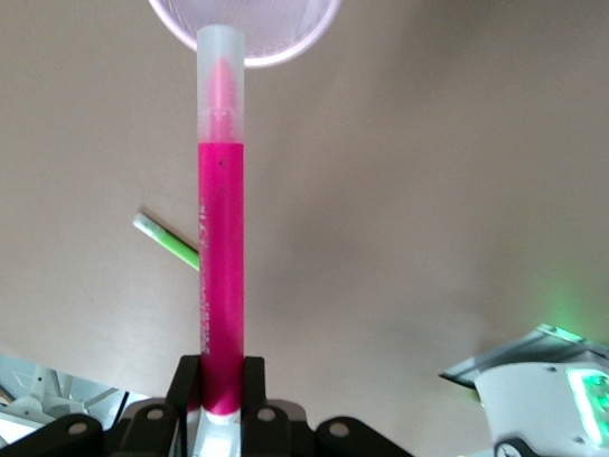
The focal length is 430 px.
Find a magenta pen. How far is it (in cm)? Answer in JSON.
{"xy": [219, 44], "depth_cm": 12.9}
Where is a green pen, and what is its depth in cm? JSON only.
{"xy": [152, 229], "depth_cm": 48.3}
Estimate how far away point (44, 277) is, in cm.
65.7
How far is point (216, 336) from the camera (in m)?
0.142
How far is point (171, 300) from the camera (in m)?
0.625
